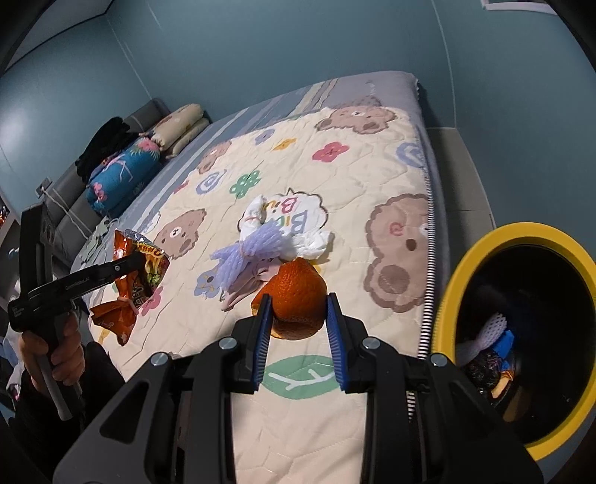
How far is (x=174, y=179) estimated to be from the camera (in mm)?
1081

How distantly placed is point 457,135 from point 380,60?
0.72 metres

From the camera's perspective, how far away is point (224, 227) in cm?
47.9

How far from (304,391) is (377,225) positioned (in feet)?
0.75

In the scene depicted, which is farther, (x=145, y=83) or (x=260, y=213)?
(x=145, y=83)

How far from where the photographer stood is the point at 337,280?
0.912 ft

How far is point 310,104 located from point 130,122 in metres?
1.87

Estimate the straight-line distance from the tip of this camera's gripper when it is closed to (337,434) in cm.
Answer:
14.5

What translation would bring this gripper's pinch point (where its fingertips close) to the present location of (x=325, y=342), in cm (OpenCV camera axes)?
(2.7, 7.2, 10.0)

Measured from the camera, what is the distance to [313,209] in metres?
0.39

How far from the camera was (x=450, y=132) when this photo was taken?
1.21 meters

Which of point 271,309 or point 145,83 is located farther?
point 145,83

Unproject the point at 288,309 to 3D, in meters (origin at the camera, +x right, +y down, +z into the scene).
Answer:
(-0.005, 0.032, 0.106)

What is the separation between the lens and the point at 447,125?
1.25 meters

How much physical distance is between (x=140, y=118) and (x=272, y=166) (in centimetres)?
217.6

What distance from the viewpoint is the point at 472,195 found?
0.85 metres

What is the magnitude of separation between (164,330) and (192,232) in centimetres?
26.3

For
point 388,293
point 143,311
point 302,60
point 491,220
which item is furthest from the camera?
point 302,60

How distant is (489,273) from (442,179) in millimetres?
1001

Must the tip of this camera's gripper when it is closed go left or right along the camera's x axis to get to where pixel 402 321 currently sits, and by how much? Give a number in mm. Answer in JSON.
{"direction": "right", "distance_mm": 106}

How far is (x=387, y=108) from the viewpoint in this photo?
0.55 m

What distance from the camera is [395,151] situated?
15.88 inches

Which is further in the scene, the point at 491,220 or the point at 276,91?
the point at 276,91

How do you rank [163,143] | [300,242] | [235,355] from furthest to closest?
[163,143] > [300,242] > [235,355]

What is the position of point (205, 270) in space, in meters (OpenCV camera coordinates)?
(-0.179, 0.056, 0.411)

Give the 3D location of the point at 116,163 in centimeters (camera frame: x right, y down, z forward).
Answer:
(-123.5, -52.7, 111.3)

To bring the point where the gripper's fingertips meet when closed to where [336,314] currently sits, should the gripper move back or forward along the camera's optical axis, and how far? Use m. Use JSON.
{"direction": "back", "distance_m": 0.029}
